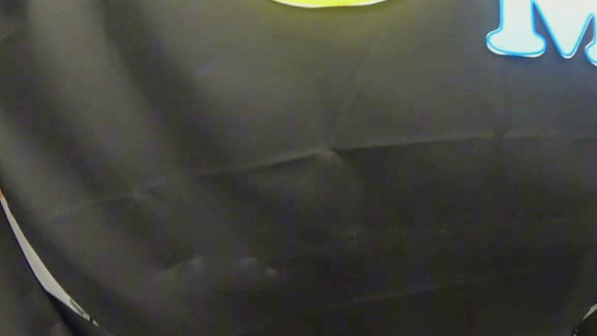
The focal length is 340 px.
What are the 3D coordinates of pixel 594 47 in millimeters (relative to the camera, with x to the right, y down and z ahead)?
(532, -318, 430)

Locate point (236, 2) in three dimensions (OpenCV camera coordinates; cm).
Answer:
(-10.9, -29.4, 45.8)

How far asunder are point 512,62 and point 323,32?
1.079 feet

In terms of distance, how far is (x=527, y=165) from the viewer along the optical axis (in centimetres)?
55.0

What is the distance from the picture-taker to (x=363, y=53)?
0.507m

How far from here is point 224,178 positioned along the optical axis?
1.800ft

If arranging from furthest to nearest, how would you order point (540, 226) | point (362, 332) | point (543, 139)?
1. point (362, 332)
2. point (540, 226)
3. point (543, 139)

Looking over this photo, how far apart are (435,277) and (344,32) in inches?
23.24

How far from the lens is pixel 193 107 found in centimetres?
50.2

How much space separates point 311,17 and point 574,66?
486 mm

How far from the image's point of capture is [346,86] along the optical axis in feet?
1.721

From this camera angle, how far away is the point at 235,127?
20.72 inches

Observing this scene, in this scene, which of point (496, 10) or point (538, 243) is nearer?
point (496, 10)

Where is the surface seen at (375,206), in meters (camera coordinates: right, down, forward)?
(0.137, 0.078, 0.595)

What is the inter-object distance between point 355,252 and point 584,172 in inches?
21.14

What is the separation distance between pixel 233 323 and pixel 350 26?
0.679 meters

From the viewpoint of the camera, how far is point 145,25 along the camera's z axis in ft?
1.424

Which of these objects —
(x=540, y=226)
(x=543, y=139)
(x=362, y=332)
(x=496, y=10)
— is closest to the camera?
(x=496, y=10)

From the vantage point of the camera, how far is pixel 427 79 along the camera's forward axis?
0.519m

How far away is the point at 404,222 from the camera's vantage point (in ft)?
1.991

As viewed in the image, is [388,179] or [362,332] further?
[362,332]

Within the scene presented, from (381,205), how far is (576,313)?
835 mm

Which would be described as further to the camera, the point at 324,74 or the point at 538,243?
the point at 538,243
